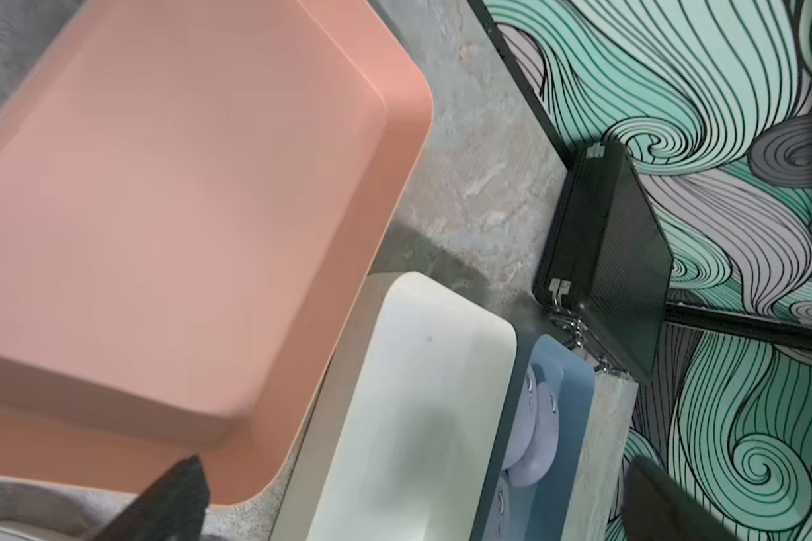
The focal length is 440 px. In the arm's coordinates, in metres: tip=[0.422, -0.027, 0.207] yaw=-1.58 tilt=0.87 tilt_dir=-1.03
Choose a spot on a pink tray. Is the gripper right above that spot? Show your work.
Pink tray: pixel (96, 318)
Spot straight below the gripper: (147, 309)
Offset right in the image: about -0.022 m
Offset up in the image: about 0.000 m
Image right, in the arm's axes = (cos(yaw), sin(yaw)) = (cos(-1.58), sin(-1.58)) = (-0.009, -1.000)
Image up, in the arm's axes = (-sin(yaw), cos(yaw)) = (1.000, -0.009)
Move = offset right * image right + offset up * image up = -0.022 * (-0.009, -1.000) + 0.000 * (1.000, -0.009) = (0.000, 0.022) m
Goal = tip + move = (0.422, -0.027) + (0.000, 0.022) = (0.422, -0.005) m
Length of the move = sqrt(0.000^2 + 0.022^2) = 0.022 m
Lined up (within 0.02 m)? 0.022 >= 0.02, so no
